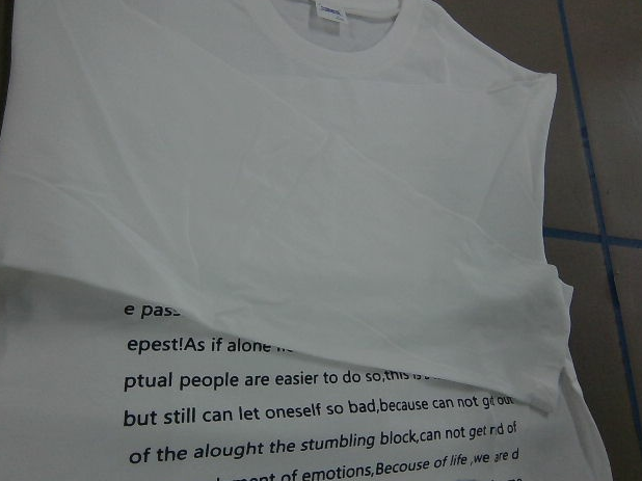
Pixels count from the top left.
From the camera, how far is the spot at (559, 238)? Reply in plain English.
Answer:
Depth: 49.9 centimetres.
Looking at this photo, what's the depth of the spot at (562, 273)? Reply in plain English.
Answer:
About 48.8 centimetres from the camera.
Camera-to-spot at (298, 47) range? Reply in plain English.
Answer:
The camera is 42.4 centimetres from the spot at (298, 47).
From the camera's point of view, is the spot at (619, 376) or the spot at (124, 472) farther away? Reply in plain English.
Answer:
The spot at (619, 376) is further.
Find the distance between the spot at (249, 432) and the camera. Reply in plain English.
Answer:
It's 31.9 centimetres away.
